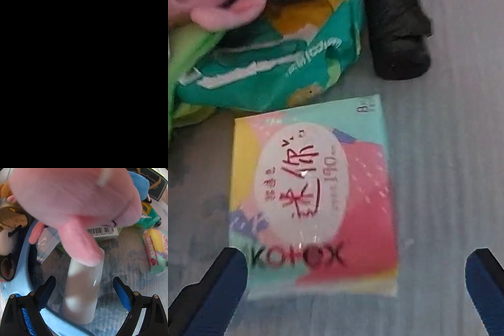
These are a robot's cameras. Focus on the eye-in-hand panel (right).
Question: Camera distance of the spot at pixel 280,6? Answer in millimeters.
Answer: 205 millimeters

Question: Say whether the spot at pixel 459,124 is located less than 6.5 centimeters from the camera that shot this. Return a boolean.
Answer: false

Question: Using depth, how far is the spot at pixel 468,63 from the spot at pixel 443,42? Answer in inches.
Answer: 0.9 inches

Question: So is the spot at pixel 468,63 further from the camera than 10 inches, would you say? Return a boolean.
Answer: false

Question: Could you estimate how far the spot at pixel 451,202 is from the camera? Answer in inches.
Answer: 5.7 inches

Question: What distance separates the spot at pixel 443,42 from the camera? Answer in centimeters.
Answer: 18.3 centimeters

